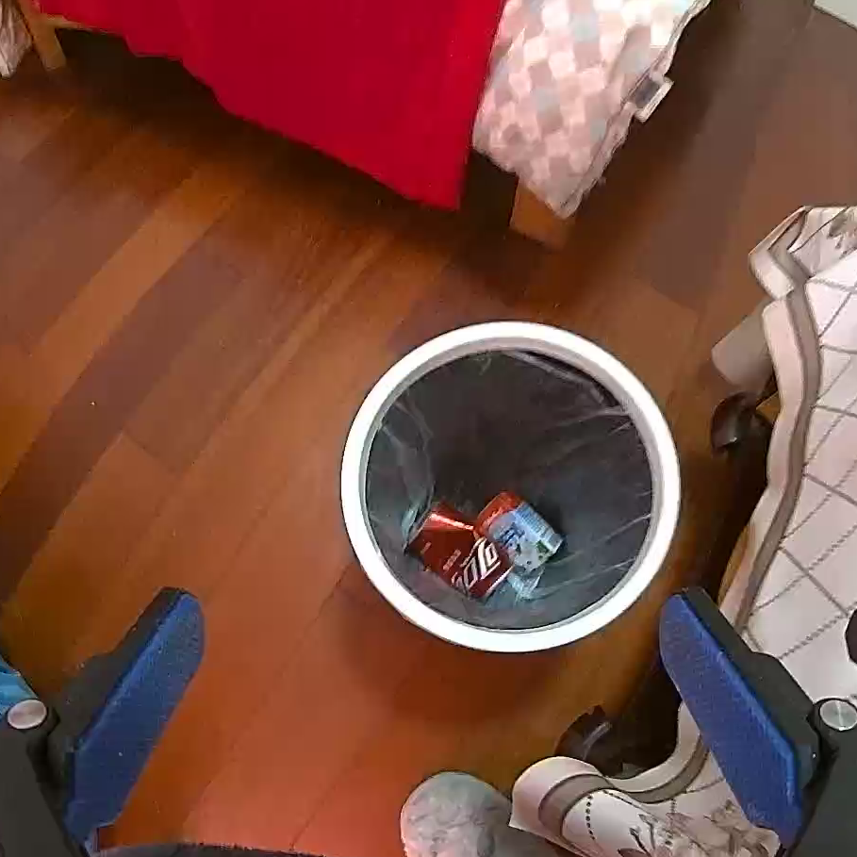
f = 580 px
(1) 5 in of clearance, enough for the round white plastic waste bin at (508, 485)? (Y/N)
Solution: N
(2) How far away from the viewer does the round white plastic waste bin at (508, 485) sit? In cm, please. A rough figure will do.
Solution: I'd say 62 cm.
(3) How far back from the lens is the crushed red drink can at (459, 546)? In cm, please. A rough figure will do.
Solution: Roughly 61 cm from the viewpoint.
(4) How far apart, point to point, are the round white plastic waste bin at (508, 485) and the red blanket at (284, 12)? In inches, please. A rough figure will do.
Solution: Somewhere around 26 in.
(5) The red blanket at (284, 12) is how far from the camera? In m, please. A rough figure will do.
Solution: Roughly 0.59 m from the viewpoint.
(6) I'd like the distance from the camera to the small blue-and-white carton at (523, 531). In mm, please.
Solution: The depth is 611 mm.
